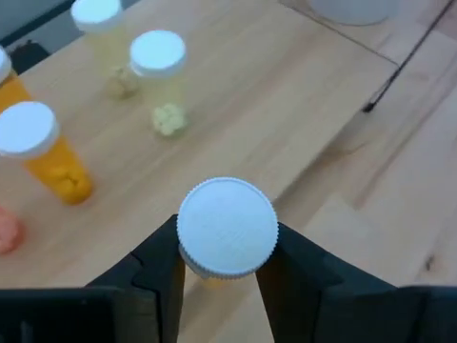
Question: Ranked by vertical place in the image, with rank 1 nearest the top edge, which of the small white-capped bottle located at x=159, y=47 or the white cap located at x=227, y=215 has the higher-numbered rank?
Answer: the white cap

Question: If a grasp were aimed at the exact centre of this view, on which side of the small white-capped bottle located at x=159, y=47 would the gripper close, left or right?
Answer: right

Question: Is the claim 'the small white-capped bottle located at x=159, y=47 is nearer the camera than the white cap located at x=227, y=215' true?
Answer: no

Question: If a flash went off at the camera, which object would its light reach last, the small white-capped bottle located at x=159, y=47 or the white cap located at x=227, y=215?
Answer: the small white-capped bottle

